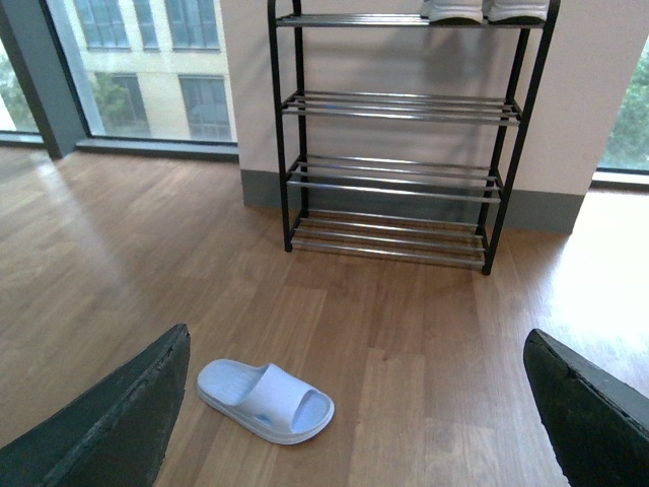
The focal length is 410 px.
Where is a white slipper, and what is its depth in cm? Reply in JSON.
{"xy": [278, 406], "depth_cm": 63.4}
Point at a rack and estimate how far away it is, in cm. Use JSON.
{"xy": [460, 244], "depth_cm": 111.9}
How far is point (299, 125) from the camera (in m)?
1.137
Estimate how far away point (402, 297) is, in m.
0.912
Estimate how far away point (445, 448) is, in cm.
61.9
